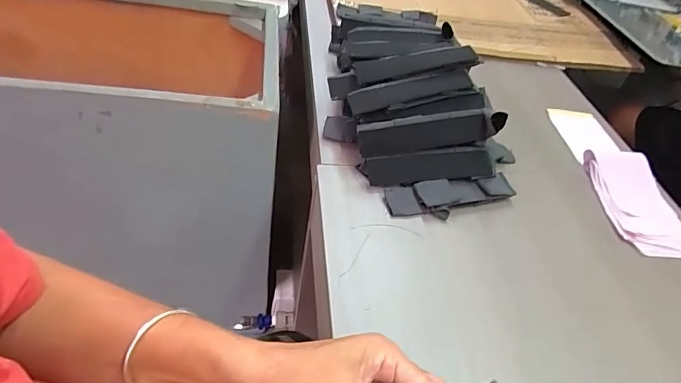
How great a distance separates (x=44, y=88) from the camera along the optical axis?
2.158 feet

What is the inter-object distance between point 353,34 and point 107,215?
1.661 ft

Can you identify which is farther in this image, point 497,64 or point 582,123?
point 497,64

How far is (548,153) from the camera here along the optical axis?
28.30 inches

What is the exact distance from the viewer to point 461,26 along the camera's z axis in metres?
1.003

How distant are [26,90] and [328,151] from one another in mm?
434

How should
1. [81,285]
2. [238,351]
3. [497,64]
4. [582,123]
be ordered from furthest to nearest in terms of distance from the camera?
1. [497,64]
2. [582,123]
3. [81,285]
4. [238,351]

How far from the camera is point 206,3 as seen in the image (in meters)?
0.964

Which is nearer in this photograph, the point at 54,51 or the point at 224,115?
the point at 224,115

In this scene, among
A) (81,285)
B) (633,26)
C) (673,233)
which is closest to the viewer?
(81,285)

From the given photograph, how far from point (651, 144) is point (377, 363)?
4.109 feet

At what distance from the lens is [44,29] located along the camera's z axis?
99.0cm

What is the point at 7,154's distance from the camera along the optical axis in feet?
2.236

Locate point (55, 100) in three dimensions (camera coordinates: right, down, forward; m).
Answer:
(-0.410, -0.133, 0.664)

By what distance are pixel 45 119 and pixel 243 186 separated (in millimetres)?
294

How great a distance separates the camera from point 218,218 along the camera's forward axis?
2.522ft

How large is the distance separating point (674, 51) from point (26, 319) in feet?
5.593

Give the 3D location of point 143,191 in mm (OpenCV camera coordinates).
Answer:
(-320, -1, 741)

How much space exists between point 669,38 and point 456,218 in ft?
4.003

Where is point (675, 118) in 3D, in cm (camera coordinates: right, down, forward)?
(94.0, -20.4, 112.0)

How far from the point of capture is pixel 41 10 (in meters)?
0.959

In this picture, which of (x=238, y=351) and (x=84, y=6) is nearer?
(x=238, y=351)

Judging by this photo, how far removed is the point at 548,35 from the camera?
1037mm
